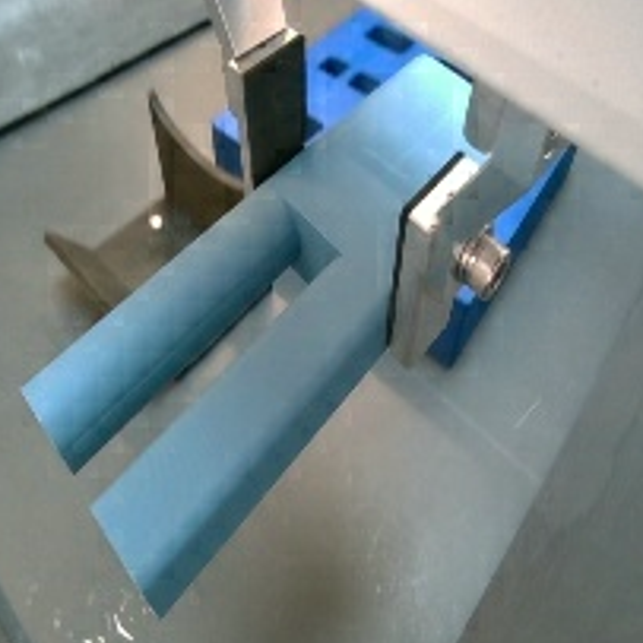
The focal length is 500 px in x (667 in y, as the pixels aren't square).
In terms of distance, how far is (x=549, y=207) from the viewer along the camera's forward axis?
43.6cm

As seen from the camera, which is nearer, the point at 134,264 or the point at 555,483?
the point at 555,483

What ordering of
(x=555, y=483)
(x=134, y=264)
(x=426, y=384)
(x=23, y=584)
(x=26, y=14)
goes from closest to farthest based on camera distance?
(x=23, y=584)
(x=555, y=483)
(x=426, y=384)
(x=134, y=264)
(x=26, y=14)

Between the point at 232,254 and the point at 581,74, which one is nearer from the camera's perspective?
the point at 581,74

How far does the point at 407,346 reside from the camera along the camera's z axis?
13.2 centimetres

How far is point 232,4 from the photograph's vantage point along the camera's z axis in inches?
5.28

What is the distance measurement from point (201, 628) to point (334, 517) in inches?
3.34

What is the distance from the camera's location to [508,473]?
0.992 feet

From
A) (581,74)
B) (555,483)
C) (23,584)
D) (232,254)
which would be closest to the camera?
(581,74)

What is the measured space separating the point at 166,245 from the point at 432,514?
24.6 cm

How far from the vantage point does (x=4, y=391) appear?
0.319 meters

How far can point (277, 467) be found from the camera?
119 millimetres

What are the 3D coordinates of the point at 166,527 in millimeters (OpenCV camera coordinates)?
(-33, 33, 103)

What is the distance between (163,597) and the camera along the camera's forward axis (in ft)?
0.342

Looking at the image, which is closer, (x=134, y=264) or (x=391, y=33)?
(x=134, y=264)

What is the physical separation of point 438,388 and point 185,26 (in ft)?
1.405

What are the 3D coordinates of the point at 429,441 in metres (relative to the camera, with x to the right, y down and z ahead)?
(0.068, 0.057, 0.312)

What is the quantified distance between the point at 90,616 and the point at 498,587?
214mm

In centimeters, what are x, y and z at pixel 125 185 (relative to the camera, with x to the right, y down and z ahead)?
(-17.1, -8.9, 43.1)

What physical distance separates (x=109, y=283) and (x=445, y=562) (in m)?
0.259

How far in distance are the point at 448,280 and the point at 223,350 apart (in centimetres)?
24.1

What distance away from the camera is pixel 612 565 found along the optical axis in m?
0.222

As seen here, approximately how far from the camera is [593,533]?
0.795ft
